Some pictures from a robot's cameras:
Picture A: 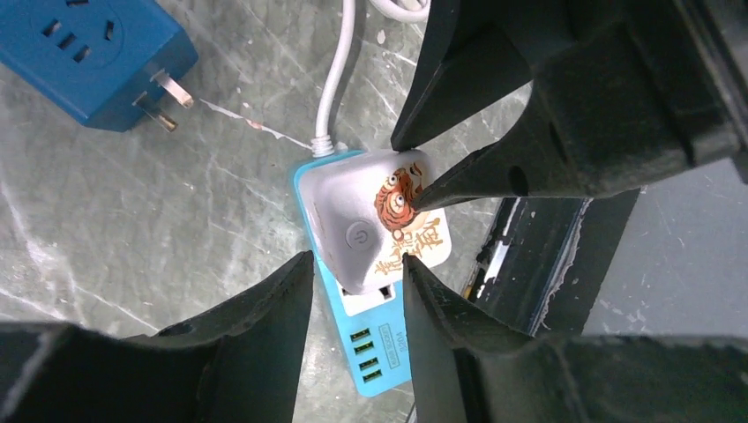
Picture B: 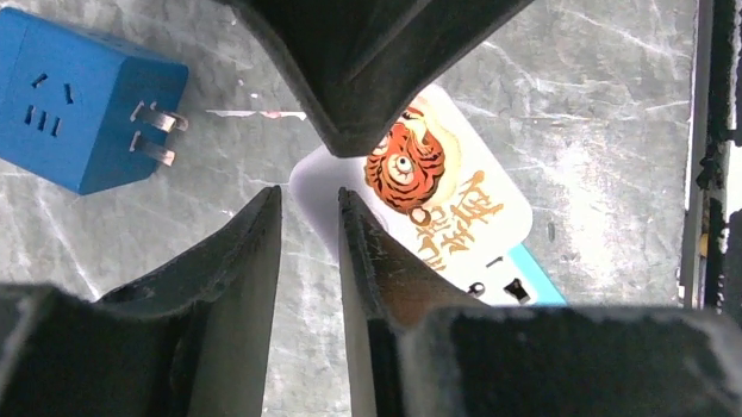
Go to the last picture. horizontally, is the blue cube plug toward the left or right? left
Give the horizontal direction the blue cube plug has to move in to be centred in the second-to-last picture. right
